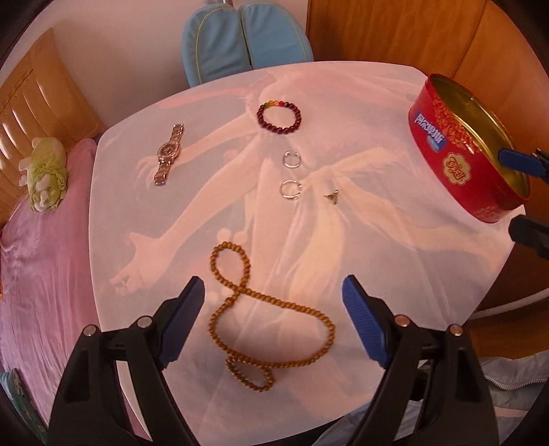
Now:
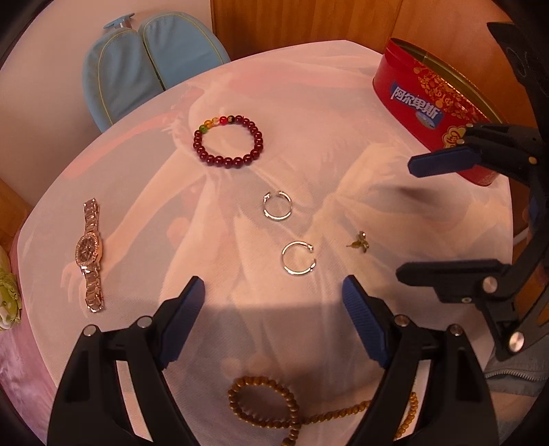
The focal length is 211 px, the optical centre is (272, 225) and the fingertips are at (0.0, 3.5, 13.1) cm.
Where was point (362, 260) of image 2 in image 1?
[330, 208]
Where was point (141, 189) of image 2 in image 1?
[215, 128]
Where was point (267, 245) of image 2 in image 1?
[276, 177]
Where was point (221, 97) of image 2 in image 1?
[285, 88]
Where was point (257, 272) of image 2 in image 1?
[264, 188]
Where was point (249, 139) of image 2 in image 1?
[293, 120]
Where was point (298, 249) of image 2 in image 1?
[293, 185]
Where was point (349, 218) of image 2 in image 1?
[334, 182]
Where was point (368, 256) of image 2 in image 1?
[336, 208]
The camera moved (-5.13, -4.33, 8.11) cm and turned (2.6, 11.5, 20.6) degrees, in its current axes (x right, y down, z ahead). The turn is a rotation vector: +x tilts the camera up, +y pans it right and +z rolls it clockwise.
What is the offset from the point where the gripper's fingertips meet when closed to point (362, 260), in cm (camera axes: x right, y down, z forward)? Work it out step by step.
In image 1: (330, 208)
Lens distortion: small
With the camera's turn undone = (330, 208) rotated by (-2.6, -11.5, -20.6) degrees = (279, 207)
Disparity in x = 279 - 362 = -83 px
Pixels from centre = 279 - 272 = 7 px
Depth = (focal length * move right - pixels from centre * move ahead) / disparity = (211 * (-5.13) - 7 * 8.11) / (-83) = (-1082.43 - 56.77) / (-83) = -1139.2 / (-83) = 13.7 cm
Right of the camera: about 6.2 cm
Down from the camera: about 2.5 cm
From the fingertips = (right, down, depth) - fingertips = (6.2, 2.5, 13.7) - (0.0, 3.5, 13.1) = (6.2, -1.0, 0.6) cm
Would the fingertips close on that exact spot? no
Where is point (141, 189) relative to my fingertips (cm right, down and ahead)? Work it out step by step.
In image 1: (215, 128)
Lens distortion: too large to triangulate
Depth by eye: about 14.6 cm
Right of the camera: about -10.7 cm
Down from the camera: about -2.9 cm
From the fingertips = (right, down, depth) - fingertips = (-10.7, -2.9, 14.6) - (0.0, 3.5, 13.1) = (-10.7, -6.4, 1.5) cm
Would the fingertips close on that exact spot? no
